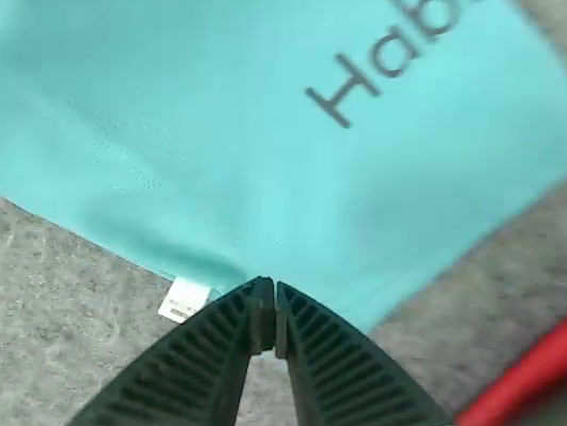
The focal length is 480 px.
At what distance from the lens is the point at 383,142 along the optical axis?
0.178 metres

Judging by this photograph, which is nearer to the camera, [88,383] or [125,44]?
[125,44]

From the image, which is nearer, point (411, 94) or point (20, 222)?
point (411, 94)

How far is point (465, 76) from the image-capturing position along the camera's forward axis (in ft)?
0.551

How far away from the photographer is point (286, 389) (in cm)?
22.3

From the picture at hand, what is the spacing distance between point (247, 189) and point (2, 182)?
90 mm

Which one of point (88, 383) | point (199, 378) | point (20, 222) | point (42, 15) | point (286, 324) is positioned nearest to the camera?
point (199, 378)

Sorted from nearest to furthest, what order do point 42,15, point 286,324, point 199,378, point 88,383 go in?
1. point 199,378
2. point 286,324
3. point 42,15
4. point 88,383

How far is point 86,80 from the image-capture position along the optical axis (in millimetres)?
171

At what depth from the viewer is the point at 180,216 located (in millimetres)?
190

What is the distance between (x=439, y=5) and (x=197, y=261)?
130 millimetres

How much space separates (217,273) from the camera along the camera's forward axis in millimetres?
200

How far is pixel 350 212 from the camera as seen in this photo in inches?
7.44

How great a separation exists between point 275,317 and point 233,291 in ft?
0.040

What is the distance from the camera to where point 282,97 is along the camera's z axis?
0.172m

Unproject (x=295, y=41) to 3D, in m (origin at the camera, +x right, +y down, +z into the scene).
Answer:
(0.004, -0.058, 0.164)

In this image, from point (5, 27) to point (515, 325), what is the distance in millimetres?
228

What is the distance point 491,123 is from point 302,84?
71 millimetres

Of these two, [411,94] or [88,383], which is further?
[88,383]

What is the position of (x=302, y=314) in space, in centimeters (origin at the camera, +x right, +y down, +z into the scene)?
(0.5, 2.4, 11.6)

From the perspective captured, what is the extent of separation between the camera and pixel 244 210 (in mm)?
189

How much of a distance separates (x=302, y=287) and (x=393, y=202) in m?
0.052

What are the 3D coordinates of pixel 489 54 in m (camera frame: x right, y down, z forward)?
(0.072, -0.055, 0.165)
